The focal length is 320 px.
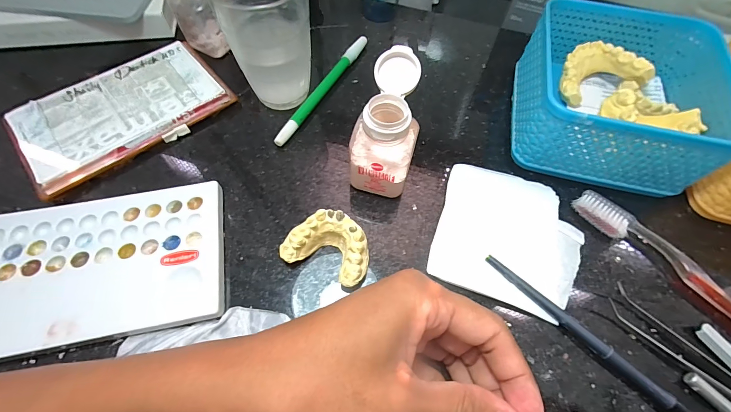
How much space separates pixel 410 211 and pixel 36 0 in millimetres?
379

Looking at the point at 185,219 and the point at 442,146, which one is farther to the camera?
the point at 442,146

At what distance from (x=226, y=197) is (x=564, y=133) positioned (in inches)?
9.46

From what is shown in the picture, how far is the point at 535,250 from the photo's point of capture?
0.718 ft

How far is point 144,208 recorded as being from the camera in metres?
0.22

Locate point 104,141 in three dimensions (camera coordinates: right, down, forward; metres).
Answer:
(-0.194, -0.048, 0.239)

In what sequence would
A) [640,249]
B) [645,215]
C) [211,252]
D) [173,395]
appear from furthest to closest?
1. [645,215]
2. [640,249]
3. [211,252]
4. [173,395]

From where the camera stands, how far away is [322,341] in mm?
131

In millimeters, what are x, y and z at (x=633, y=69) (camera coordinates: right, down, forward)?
(213, -108, 256)

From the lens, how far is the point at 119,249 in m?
0.20

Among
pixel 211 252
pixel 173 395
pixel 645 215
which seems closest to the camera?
pixel 173 395

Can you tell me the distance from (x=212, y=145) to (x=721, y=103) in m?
0.38

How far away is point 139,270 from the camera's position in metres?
0.20

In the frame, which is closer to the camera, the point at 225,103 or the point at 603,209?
the point at 603,209

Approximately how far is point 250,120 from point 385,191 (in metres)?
0.14

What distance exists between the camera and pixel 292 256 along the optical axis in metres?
0.21

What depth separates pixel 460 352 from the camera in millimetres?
166

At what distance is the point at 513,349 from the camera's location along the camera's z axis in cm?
14.5

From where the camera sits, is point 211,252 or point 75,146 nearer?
point 211,252

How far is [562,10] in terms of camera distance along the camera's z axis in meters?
0.26

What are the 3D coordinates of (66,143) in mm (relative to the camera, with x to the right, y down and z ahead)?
(-219, -46, 236)

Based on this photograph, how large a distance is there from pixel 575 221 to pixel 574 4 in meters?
0.17

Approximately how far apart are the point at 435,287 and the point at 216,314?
0.13 metres
